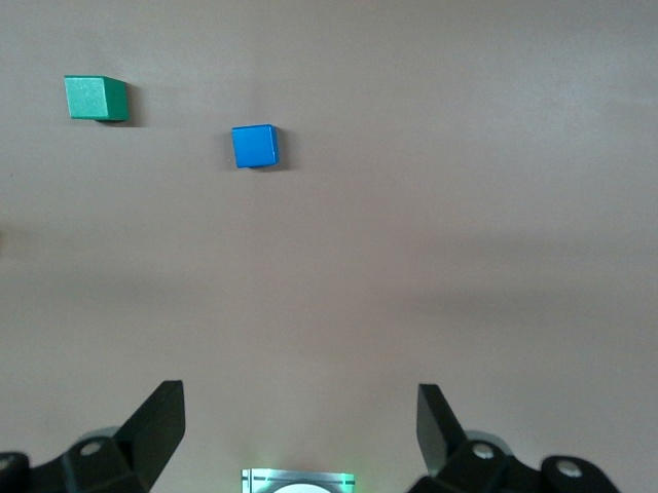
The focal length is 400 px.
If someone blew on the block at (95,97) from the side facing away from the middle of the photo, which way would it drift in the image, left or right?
right
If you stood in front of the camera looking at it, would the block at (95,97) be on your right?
yes
